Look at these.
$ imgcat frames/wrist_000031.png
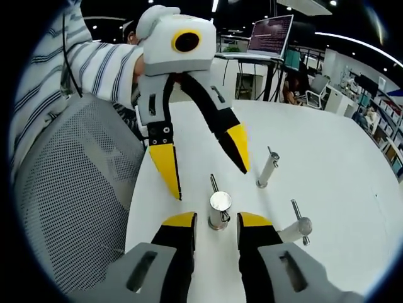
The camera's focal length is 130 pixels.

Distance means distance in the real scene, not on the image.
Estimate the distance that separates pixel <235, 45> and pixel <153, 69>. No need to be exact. The distance is about 540 cm.
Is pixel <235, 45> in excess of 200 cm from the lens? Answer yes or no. yes
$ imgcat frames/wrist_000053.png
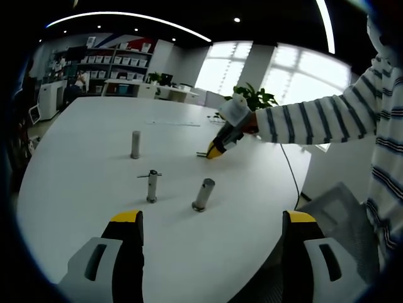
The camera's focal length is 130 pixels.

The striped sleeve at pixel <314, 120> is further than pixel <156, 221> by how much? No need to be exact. My estimate is 8 cm.
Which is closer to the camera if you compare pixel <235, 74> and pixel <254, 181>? Going with pixel <254, 181>.
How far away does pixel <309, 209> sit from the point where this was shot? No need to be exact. That's 27 cm.
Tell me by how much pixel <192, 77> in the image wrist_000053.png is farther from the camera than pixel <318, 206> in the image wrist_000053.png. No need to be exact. Close to 393 cm.
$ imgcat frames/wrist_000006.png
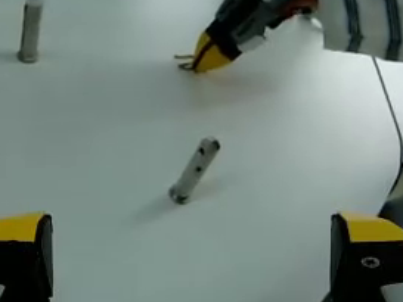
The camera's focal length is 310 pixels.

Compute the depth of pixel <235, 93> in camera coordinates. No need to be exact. The camera is 39 cm from pixel <235, 93>.
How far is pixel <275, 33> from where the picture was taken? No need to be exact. Somewhere near 64 cm.
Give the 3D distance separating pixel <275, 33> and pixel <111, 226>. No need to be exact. roughly 57 cm
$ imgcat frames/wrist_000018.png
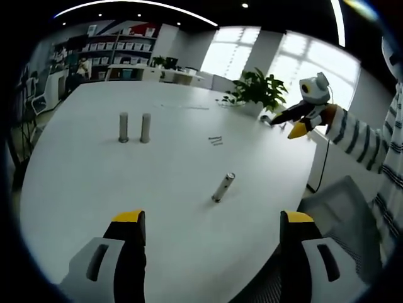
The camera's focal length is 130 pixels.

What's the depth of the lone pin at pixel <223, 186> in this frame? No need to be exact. That's 20 cm.
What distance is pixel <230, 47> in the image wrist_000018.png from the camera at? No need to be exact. That's 283 cm.
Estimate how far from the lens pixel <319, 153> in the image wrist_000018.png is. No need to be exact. About 176 cm.
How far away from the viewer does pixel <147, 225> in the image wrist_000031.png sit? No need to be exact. About 15 cm from the camera.
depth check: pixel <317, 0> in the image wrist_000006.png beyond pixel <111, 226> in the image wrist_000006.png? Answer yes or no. yes
